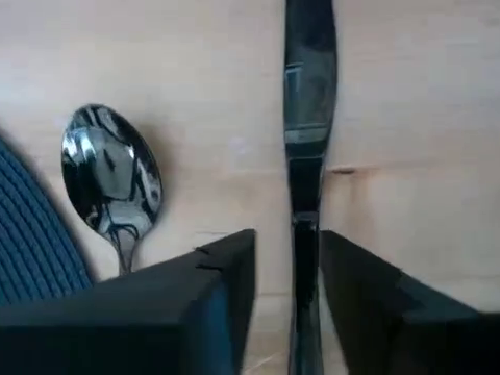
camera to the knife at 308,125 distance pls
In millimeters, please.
122 mm.
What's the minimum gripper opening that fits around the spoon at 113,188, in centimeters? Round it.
5 cm.
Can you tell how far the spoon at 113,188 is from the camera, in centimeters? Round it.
13 cm.
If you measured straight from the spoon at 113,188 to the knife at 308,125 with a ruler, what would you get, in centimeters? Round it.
8 cm.
